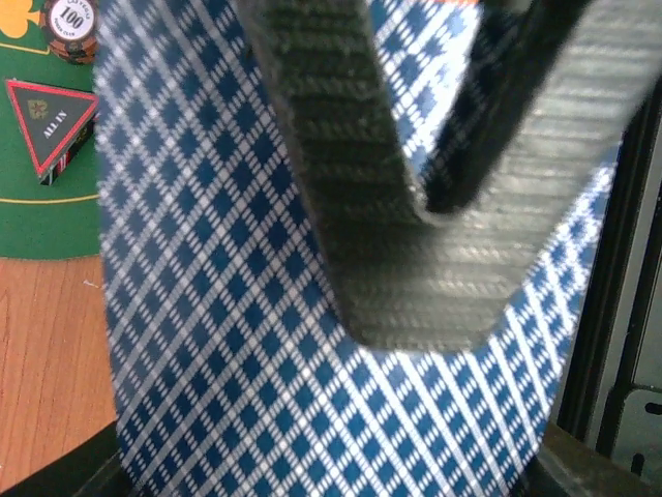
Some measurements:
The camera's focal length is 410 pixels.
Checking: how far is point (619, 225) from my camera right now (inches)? 9.7 in
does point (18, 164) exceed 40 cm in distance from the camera no
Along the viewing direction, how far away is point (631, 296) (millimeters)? 240 mm
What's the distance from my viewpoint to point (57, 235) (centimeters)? 24.9 cm
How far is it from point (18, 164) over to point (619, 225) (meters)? 0.375 m
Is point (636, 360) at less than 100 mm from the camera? no
